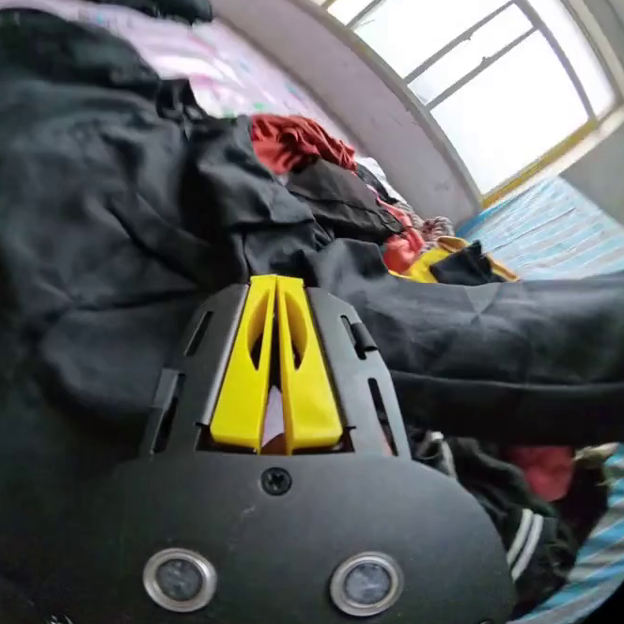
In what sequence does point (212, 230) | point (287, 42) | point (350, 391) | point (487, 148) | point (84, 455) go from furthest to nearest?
point (487, 148)
point (287, 42)
point (212, 230)
point (84, 455)
point (350, 391)

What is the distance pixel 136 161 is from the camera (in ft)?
0.696

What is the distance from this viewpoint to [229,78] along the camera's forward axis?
570 millimetres

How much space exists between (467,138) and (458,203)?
1.664 ft

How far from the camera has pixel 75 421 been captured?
12.1 centimetres

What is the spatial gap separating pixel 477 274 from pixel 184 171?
615 millimetres

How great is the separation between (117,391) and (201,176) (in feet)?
0.818

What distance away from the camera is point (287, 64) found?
1.323m

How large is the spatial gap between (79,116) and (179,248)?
20.8 centimetres

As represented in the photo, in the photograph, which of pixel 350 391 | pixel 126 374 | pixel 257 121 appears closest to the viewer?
pixel 350 391

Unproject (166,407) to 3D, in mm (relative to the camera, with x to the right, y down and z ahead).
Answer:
(-37, 27, 62)

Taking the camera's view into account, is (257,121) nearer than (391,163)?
Yes

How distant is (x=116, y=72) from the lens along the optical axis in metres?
0.212

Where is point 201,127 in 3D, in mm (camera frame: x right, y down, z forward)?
(-159, -276, 310)

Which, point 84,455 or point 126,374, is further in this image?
point 126,374

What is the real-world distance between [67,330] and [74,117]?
239mm

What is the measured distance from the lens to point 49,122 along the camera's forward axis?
128mm

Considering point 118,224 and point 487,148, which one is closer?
point 118,224

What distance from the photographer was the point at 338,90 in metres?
1.413

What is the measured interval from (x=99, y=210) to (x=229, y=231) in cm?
13.0

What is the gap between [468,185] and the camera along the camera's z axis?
168.7cm

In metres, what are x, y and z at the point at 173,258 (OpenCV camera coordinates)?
(-0.124, -0.046, 0.212)

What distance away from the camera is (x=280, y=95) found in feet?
2.779
